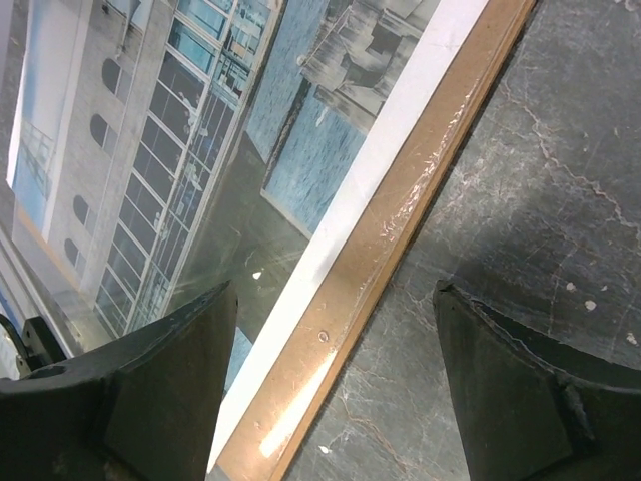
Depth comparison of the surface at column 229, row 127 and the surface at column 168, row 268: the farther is the surface at column 168, row 268.
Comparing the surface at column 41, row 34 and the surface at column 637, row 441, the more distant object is the surface at column 41, row 34.
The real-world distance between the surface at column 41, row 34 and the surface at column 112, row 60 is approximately 9.2 cm.
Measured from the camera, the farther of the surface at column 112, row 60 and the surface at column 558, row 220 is the surface at column 112, row 60.
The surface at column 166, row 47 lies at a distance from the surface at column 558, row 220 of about 19.7 cm.
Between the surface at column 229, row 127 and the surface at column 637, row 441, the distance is 18.5 cm.
